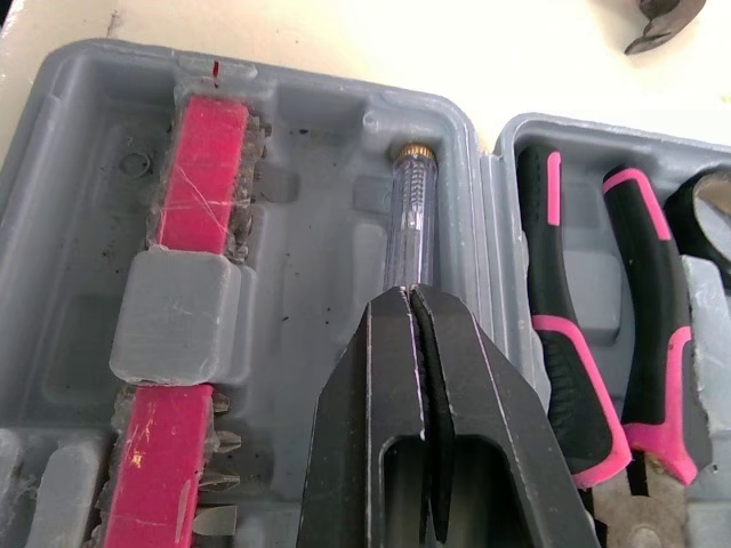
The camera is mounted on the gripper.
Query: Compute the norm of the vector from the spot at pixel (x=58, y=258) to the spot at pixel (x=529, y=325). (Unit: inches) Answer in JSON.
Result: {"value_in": 4.7}
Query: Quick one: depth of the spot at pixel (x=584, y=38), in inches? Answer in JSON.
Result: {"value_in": 7.2}
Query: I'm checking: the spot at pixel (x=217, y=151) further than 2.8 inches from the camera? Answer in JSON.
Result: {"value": true}
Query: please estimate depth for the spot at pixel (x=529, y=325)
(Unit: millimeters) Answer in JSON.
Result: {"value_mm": 116}
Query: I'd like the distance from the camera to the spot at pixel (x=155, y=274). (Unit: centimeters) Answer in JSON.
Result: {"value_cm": 10.3}
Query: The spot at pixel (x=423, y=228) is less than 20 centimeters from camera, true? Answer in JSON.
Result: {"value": true}
